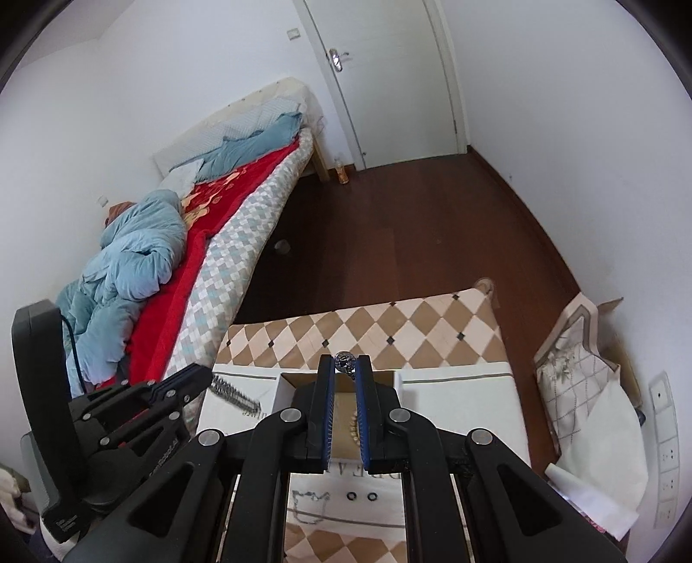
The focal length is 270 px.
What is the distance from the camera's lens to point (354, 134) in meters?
1.794

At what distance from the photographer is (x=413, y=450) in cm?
6.1

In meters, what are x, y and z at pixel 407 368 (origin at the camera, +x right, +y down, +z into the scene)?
(0.101, 0.117, 0.407)

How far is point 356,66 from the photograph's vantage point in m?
1.366

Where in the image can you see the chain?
(236, 395)

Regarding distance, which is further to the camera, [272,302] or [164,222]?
[272,302]

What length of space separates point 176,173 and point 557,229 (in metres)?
2.675

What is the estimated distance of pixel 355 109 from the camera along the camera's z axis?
5.368 feet

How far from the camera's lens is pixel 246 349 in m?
0.535

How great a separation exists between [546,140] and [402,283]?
905 millimetres

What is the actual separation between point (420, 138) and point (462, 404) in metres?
2.033

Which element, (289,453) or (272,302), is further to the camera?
(272,302)

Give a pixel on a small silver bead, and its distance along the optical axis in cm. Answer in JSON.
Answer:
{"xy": [345, 357], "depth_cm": 13.1}

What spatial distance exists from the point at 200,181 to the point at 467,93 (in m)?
2.071

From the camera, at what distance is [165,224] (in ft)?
2.888

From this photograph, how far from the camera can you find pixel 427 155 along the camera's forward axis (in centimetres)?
187.4

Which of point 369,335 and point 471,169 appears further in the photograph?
point 471,169

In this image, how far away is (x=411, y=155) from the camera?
6.227ft

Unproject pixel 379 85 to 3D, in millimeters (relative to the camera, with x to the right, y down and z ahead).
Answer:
(254, -1504, 1474)
